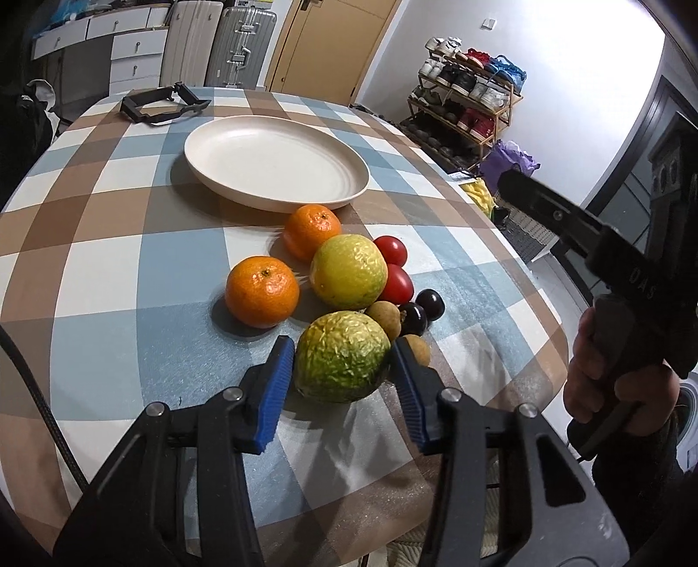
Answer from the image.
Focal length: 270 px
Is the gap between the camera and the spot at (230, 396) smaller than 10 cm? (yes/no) Yes
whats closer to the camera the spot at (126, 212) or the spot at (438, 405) That's the spot at (438, 405).
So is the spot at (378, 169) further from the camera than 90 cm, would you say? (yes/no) No
